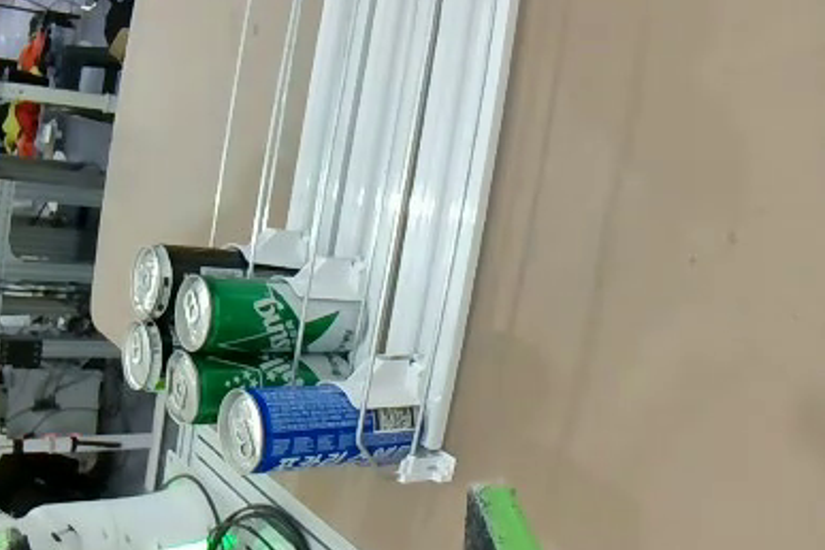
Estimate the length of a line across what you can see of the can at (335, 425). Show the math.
Real size ~ 13.1 cm
Endpoints: (218, 432), (416, 421)
Size in the image = sqrt((416 - 218)**2 + (432 - 421)**2) = 198 px
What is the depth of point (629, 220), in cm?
40.3
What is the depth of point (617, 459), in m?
0.406
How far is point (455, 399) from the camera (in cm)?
51.1
